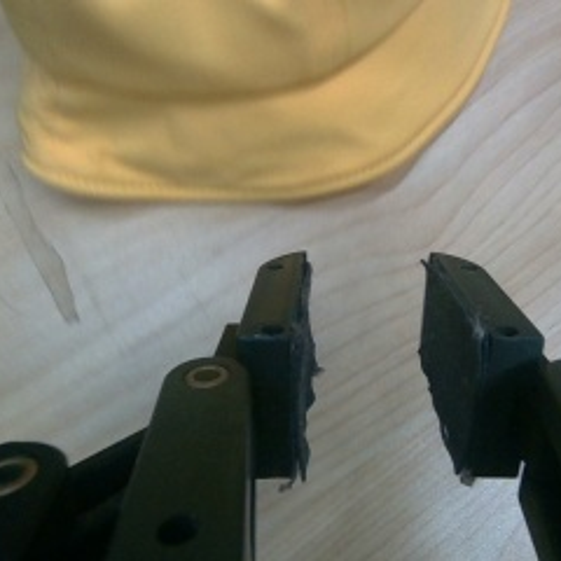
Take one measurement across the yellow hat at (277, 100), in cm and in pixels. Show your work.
Actual size ≈ 15.6 cm
Opposite edges: (19, 100), (466, 100)
Apparent size = 466 - 19 = 447 px
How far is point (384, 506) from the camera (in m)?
0.157
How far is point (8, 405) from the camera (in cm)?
16.9
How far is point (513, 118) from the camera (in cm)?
19.4
